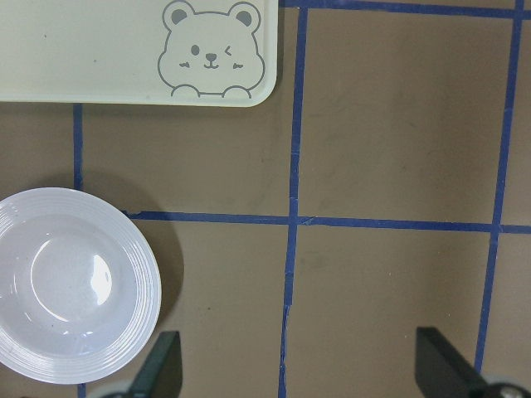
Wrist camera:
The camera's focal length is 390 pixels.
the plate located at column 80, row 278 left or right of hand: Left
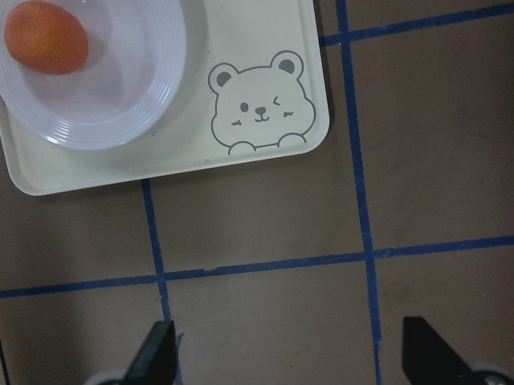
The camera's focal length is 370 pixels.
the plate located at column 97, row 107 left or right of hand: Left
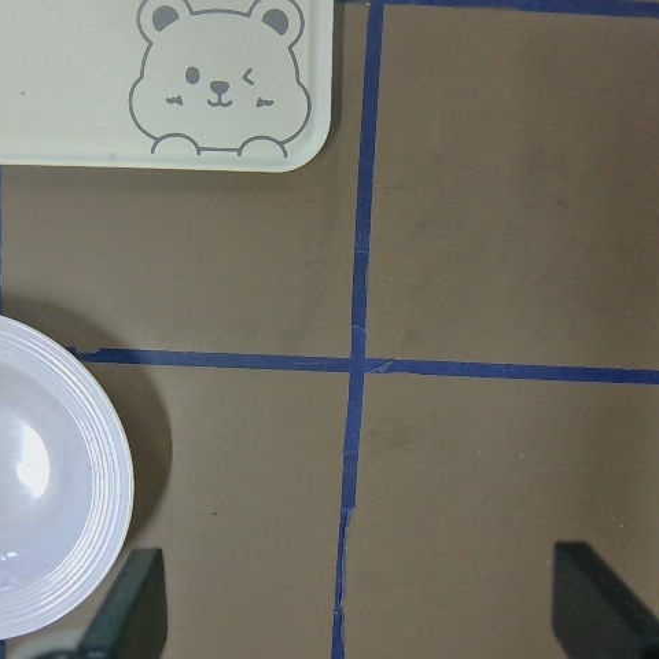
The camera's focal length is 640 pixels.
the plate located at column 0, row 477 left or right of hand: Left
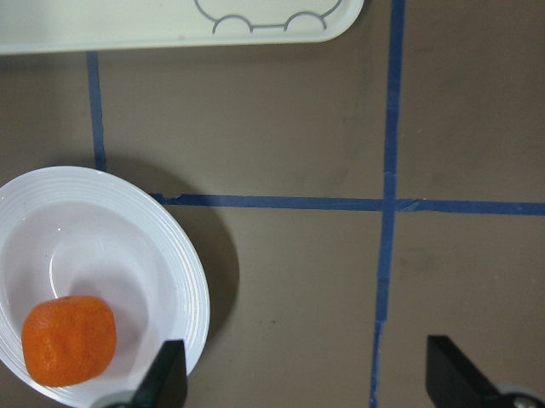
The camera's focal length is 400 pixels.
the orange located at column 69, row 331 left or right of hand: Left
